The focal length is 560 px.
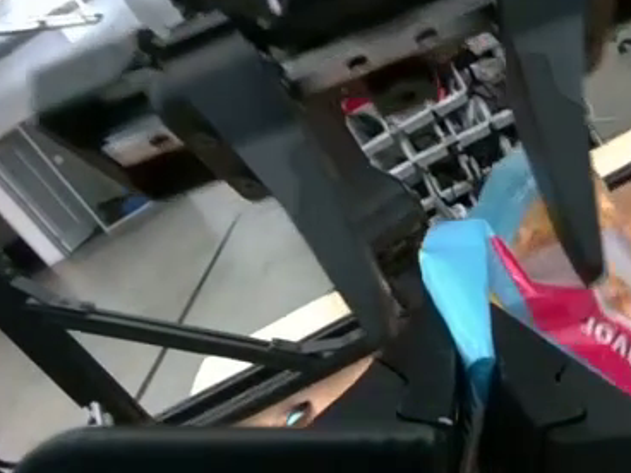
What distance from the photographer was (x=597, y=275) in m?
0.110

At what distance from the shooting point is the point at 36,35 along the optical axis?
4.871 m

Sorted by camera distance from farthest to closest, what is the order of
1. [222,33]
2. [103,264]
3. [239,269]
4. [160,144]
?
[103,264] > [239,269] > [160,144] > [222,33]

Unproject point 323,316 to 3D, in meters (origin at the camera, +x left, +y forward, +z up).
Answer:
(-0.013, 0.726, -0.102)

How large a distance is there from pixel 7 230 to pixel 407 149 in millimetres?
4372

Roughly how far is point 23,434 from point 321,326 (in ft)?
10.540

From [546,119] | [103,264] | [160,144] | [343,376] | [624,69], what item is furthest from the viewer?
[103,264]

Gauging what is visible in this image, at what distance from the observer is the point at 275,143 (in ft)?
0.439

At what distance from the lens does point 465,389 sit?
7.7 cm

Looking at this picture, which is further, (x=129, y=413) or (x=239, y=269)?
(x=239, y=269)

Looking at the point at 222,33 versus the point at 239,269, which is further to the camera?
the point at 239,269

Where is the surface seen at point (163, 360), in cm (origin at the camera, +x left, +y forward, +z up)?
(83.1, 328.1, -69.3)

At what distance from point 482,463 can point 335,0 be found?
0.116 metres

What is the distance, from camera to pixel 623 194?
464 millimetres

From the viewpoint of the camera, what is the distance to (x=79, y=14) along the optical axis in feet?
15.774

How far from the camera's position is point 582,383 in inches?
2.51

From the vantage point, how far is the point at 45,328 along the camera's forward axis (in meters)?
0.609

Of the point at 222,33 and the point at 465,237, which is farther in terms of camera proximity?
the point at 222,33

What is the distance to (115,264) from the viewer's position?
5704 millimetres

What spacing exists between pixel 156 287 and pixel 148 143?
4.487 m

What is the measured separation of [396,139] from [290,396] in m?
1.659

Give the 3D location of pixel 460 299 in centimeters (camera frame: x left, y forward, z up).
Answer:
(-2.4, 8.9, -1.0)

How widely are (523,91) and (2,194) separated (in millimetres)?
5820
